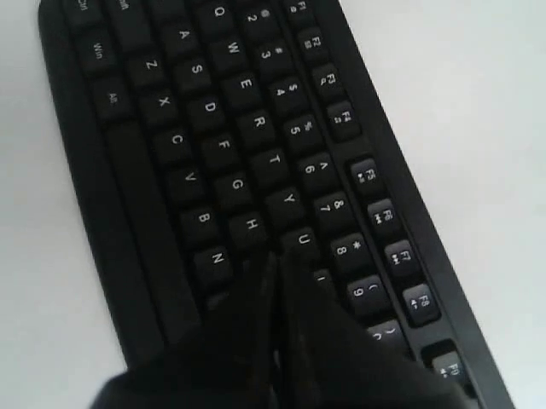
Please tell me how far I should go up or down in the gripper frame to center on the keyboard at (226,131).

up by 3.2 centimetres

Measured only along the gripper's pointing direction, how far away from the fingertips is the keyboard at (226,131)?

8.2 centimetres

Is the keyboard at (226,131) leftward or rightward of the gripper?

left

